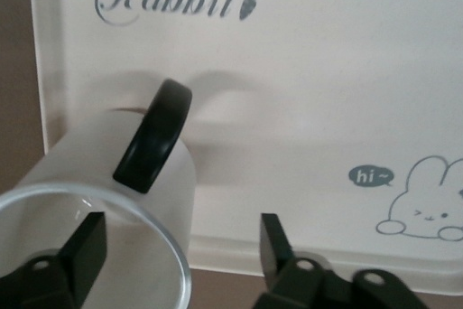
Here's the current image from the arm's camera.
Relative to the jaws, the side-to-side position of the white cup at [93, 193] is 3.1 centimeters to the left.
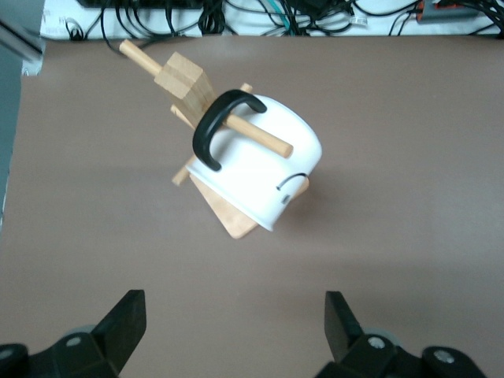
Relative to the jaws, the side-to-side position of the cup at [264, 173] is 1.8 centimeters to the right.
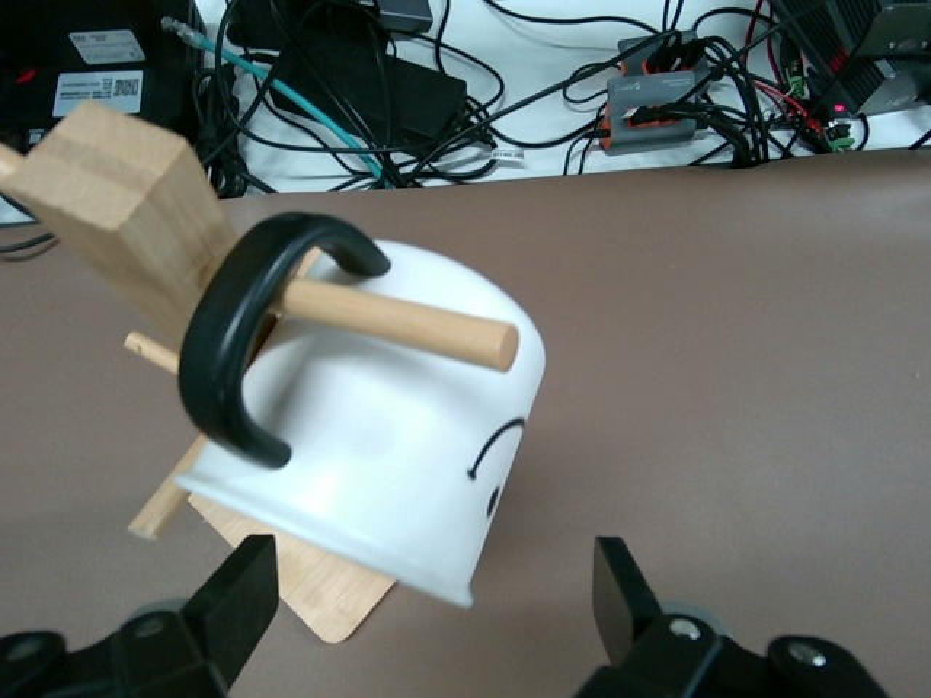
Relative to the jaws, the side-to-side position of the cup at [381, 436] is 1.2 centimeters to the left.
